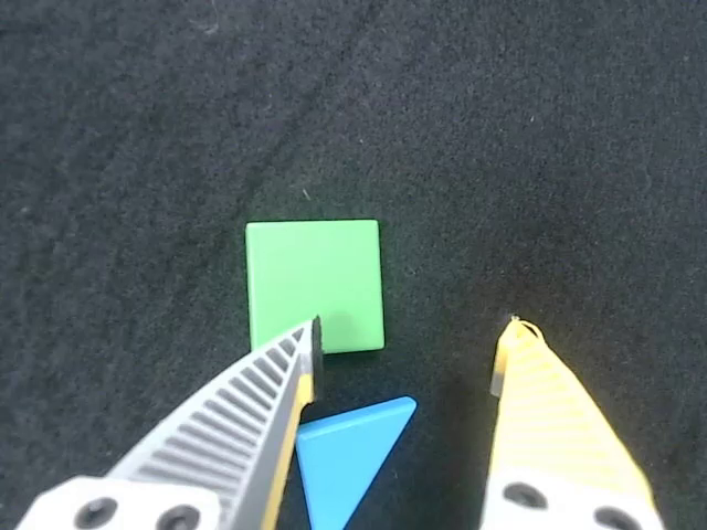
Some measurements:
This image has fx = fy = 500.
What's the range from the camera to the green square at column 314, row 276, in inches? 5.0 in.
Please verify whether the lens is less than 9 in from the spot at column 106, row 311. Yes.
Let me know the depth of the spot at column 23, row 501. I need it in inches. 4.8 in.
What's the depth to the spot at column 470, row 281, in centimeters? 14.9 cm.
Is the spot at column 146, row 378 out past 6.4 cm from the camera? Yes.
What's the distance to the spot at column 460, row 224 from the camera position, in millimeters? 149 mm.
